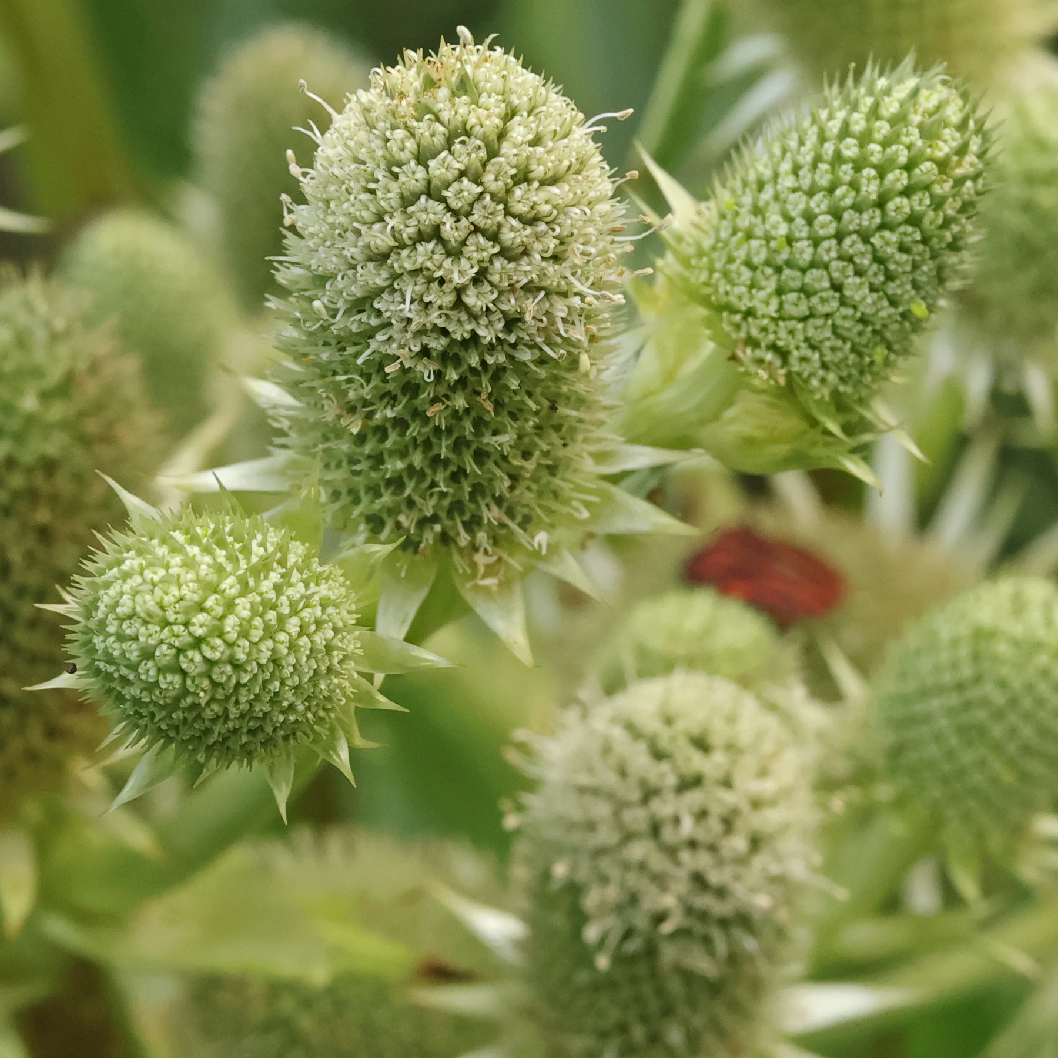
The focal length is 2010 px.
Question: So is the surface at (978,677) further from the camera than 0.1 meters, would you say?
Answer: Yes.

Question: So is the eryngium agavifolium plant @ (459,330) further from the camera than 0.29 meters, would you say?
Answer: No.

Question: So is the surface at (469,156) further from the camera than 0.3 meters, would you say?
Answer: No.

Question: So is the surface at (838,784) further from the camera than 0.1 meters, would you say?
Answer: Yes.

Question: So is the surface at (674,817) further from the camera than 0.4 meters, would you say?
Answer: No.

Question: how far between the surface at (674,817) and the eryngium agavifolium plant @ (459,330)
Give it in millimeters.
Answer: Around 63 millimeters.

